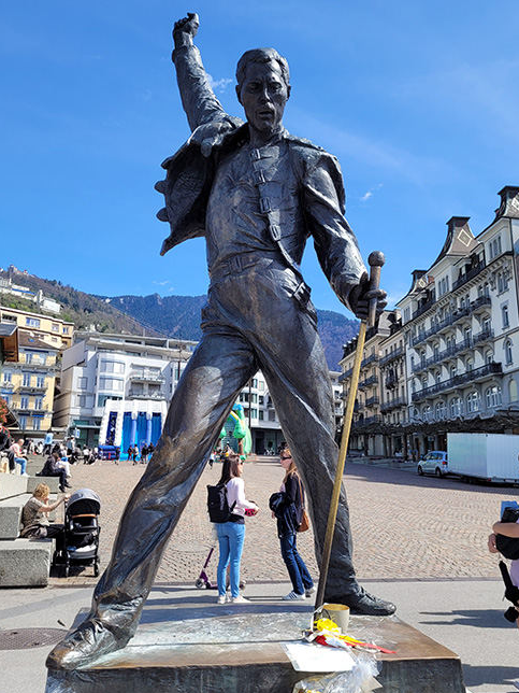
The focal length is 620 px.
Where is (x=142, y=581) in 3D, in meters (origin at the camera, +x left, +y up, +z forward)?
(0.50, -1.01, 2.68)

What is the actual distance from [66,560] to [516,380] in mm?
36377

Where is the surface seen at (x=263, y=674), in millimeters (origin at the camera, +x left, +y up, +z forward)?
(-16, -1230, 2359)

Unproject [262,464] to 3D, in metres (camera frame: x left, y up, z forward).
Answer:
(-0.25, -8.97, 47.51)

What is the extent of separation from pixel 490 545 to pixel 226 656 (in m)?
2.49

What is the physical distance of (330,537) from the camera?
8.94 feet

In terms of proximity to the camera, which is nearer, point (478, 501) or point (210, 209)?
point (210, 209)

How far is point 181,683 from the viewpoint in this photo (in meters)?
2.31

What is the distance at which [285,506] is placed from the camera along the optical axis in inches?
284

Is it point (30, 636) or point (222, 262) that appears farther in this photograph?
point (30, 636)

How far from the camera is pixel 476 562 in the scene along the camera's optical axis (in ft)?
31.5

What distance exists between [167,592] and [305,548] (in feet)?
14.4

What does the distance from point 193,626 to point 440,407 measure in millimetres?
53170

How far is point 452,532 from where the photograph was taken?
12.7 m

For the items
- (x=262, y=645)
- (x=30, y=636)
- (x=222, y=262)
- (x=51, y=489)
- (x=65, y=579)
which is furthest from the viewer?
(x=51, y=489)

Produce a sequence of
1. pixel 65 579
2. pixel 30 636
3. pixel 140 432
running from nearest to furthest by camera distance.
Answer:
1. pixel 30 636
2. pixel 65 579
3. pixel 140 432

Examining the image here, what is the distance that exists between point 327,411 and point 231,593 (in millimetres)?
4394

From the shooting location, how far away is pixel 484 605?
6747 mm

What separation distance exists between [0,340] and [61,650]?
2983 centimetres

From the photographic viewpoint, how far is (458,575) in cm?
856

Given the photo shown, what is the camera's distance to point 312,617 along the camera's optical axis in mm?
2842

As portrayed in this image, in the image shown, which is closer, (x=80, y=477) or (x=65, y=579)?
(x=65, y=579)

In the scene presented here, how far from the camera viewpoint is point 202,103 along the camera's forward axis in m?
3.92
